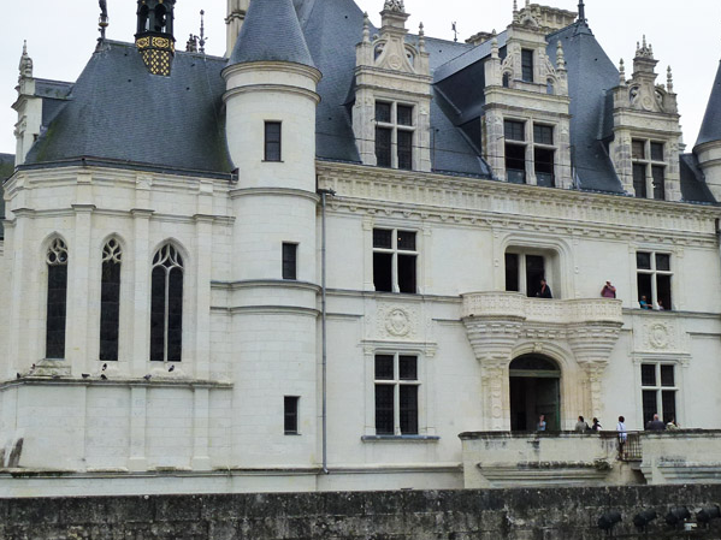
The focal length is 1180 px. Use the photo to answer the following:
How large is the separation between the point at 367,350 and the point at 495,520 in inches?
548

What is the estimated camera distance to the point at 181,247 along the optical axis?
29.6 m

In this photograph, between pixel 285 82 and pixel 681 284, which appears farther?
pixel 681 284

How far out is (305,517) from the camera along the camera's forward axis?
16.5m

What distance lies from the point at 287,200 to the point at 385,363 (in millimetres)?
5303

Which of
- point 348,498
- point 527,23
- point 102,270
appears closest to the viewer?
point 348,498

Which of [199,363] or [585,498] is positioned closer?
[585,498]

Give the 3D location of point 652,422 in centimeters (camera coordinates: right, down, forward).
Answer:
(800, 418, 3226)

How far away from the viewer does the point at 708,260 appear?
37.0 metres

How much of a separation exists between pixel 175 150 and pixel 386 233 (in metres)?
6.23

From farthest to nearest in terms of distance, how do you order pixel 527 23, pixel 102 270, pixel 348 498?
pixel 527 23 > pixel 102 270 > pixel 348 498

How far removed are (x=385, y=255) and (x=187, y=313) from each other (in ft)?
19.6

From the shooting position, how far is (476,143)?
34.7m

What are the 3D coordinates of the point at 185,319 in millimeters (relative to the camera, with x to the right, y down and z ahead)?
(-4333, 1223, 29311)

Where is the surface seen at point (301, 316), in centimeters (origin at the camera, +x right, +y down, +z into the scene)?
(-149, 118, 2974)

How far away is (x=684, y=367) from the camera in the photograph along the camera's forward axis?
35.8 metres

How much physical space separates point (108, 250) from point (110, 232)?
1.48 feet

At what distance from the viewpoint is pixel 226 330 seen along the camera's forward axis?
29575 millimetres

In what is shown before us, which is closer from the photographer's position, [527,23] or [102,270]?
[102,270]

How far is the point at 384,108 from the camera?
33.1m

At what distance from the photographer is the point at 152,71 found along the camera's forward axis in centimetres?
3209

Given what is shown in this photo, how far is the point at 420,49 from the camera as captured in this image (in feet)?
110

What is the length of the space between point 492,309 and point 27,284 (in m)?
12.3
